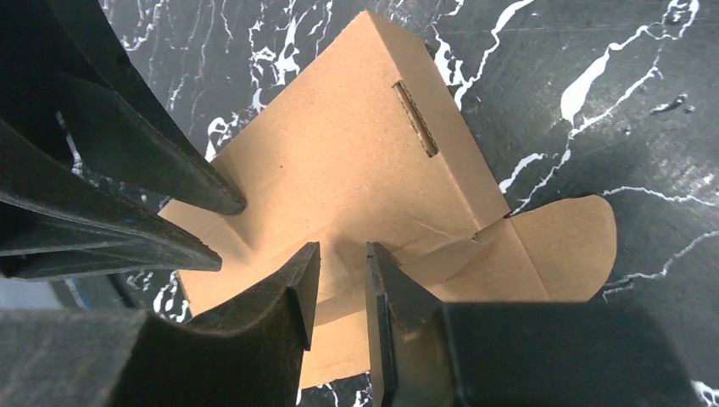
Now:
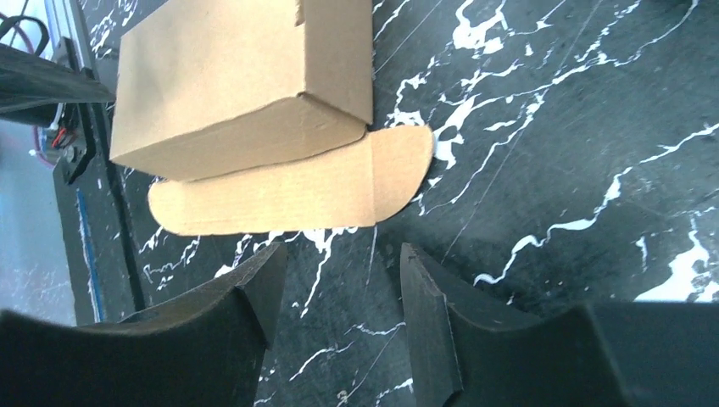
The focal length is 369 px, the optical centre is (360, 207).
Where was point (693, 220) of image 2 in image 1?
[434, 27]
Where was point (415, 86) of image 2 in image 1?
[258, 29]
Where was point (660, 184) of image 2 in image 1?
[411, 15]
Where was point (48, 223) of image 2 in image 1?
[40, 295]
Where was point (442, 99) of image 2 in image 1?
[277, 29]
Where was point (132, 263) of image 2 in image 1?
[119, 286]
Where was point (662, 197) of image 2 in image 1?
[415, 23]
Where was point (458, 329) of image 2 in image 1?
on the gripper
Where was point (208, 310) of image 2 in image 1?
on the gripper
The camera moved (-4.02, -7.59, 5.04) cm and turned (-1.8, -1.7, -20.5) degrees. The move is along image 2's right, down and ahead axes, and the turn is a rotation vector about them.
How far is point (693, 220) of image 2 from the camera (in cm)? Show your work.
Same point in image 1: (434, 27)
Lens distortion: small
Without the rotation = (434, 27) rotated by (1.8, 1.7, 20.5) degrees = (508, 51)
Disparity in x = 508 - 693 = -185 px
Pixels from centre = 508 - 360 = 148 px
Depth = (focal length × move right - pixels from centre × move ahead) / disparity = (369 × (-4.02) - 148 × 5.04) / (-185) = (-1483.38 - 745.92) / (-185) = -2229.3 / (-185) = 12.1 cm
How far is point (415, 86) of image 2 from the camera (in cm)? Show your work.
Same point in image 1: (258, 29)
Lens distortion: small
Without the rotation = (258, 29) rotated by (1.8, 1.7, 20.5) degrees = (339, -7)
Disparity in y = -7 - 86 = -93 px
Pixels from centre = -7 - 207 = -214 px
Depth = (focal length × move down - pixels from centre × move ahead) / disparity = (369 × (-7.59) - (-214) × 5.04) / (-93) = (-2800.71 - (-1078.56)) / (-93) = -1722.15 / (-93) = 18.5 cm
